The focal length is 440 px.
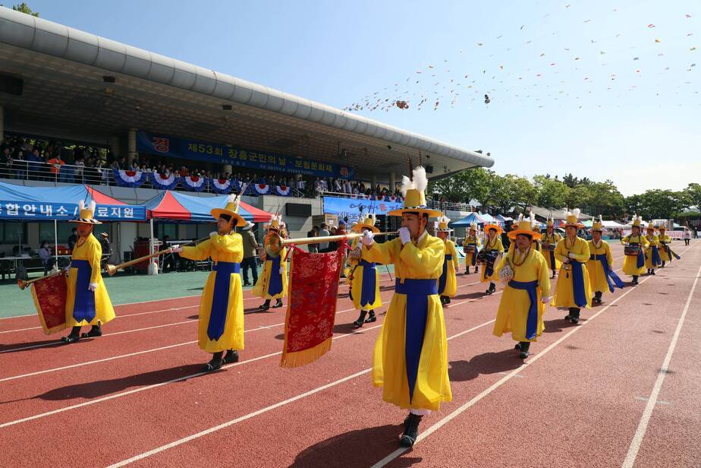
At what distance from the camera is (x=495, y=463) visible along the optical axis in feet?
11.1

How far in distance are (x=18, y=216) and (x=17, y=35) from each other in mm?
6434

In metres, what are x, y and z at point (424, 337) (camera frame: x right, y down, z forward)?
(0.65, 0.92, 3.86)

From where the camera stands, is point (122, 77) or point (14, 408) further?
point (122, 77)

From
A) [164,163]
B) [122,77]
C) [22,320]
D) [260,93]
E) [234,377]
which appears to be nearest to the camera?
[234,377]

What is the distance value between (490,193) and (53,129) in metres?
45.6

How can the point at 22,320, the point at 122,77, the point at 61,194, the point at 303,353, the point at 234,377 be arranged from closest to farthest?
the point at 303,353 → the point at 234,377 → the point at 22,320 → the point at 61,194 → the point at 122,77

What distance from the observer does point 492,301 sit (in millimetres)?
11469

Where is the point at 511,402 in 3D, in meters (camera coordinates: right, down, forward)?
(1.70, 1.77, 4.61)

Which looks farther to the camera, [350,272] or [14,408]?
[350,272]

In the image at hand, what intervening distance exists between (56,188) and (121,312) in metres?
7.75

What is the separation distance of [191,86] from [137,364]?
16.6 metres

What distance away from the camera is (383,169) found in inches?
1602

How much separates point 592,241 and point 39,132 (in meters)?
27.8

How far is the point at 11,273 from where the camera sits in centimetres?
1689

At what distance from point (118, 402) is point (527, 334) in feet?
17.1

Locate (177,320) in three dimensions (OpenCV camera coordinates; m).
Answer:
(-3.52, 1.77, 8.91)

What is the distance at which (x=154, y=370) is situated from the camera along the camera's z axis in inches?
224

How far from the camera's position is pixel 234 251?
5.75m

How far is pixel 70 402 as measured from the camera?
4582 millimetres

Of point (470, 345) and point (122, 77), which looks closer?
point (470, 345)

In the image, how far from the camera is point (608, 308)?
1031 centimetres

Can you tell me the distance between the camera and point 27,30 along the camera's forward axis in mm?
14992
